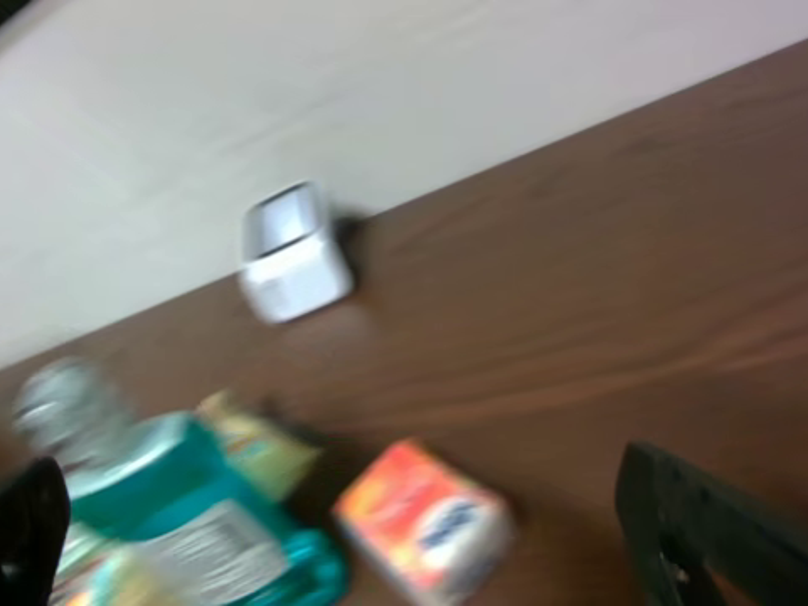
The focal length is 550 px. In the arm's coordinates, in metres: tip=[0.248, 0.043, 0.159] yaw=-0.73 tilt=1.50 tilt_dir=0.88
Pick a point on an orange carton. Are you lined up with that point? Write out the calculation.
Orange carton: at (426, 520)
Where the gripper would land if lowered vertically: below the picture
Gap right in the picture ≈ -0.027 m
Gap up in the picture ≈ 0.102 m
Picture right, in the arm's axes = (cos(yaw), sin(yaw)) = (cos(-0.73), sin(-0.73)) = (0.745, -0.667)
Picture up, in the arm's axes = (-sin(yaw), cos(yaw)) = (0.667, 0.745)
Move = gap right * picture right + gap up * picture up = -0.027 * (0.745, -0.667) + 0.102 * (0.667, 0.745) = (0.048, 0.094) m
Target = tip + move = (0.248, 0.043) + (0.048, 0.094) = (0.296, 0.137) m
Distance to move = sqrt(0.048^2 + 0.094^2) = 0.106 m
Lined up (within 0.02 m)? 0.106 >= 0.02, so no
